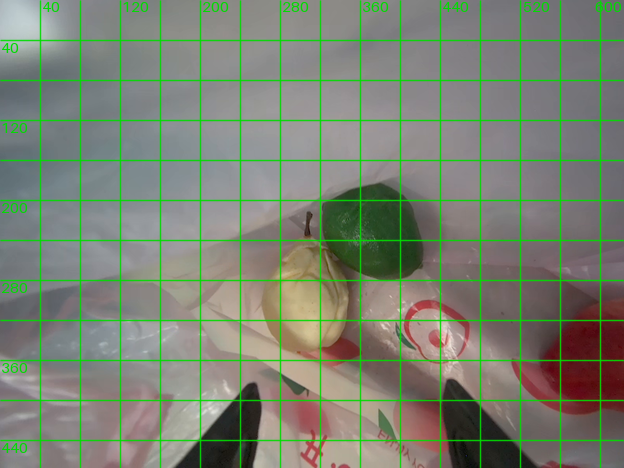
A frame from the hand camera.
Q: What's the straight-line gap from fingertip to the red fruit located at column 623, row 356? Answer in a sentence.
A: Measured at the fingertips, my distance to the red fruit located at column 623, row 356 is 169 millimeters.
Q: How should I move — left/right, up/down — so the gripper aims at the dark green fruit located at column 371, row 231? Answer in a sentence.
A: In the plane perpendicular to the gripper's axis, the tool must move to align with the dark green fruit located at column 371, row 231 by 20 millimeters to the right and 9 millimeters up.
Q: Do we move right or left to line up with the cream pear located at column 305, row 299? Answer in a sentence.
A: For alignment with the cream pear located at column 305, row 299, the direction of travel is left.
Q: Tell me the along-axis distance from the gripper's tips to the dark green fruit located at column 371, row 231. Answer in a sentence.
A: Along the gripper's pointing direction, the dark green fruit located at column 371, row 231 lies ahead of the fingertips by 113 millimeters.
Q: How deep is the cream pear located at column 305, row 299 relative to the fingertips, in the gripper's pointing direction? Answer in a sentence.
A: Counting only the direction the gripper points, the cream pear located at column 305, row 299 is ahead of the jaw tips by 88 millimeters.
